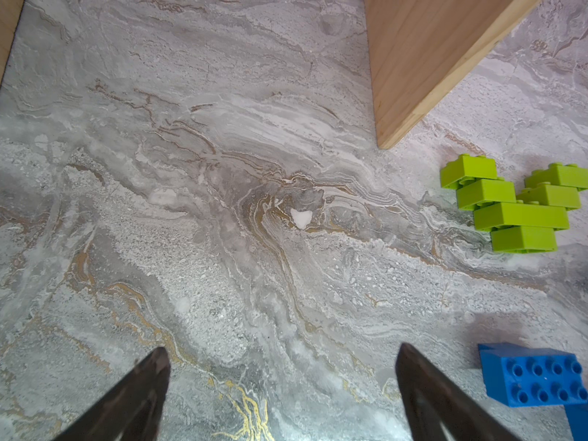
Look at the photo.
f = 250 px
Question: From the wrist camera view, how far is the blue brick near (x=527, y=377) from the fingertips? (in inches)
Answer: roughly 8.3 inches

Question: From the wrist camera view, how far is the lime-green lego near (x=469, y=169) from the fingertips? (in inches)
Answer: roughly 9.2 inches

